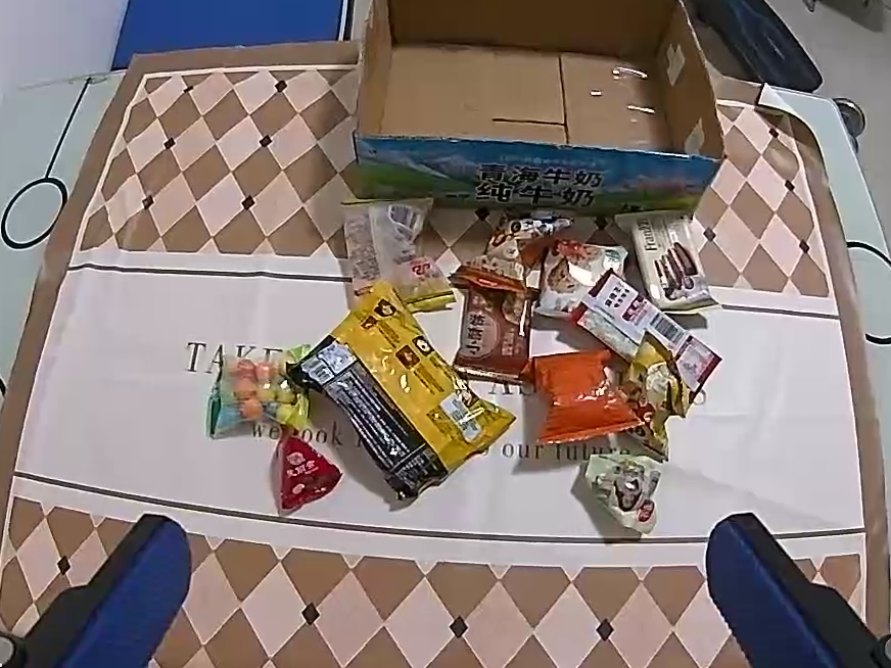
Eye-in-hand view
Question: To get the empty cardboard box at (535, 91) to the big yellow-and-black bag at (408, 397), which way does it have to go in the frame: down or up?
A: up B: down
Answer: B: down

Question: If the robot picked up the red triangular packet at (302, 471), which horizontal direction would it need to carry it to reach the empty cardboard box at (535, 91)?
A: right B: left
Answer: A: right

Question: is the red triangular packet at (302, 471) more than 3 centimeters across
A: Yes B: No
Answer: A: Yes

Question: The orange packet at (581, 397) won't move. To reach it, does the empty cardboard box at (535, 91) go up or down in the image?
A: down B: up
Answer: A: down

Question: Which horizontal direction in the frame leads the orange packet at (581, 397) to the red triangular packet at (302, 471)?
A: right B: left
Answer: B: left

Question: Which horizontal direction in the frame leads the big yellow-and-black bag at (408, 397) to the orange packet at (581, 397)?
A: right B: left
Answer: A: right

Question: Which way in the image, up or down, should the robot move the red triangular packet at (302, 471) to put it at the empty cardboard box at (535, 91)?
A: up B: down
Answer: A: up

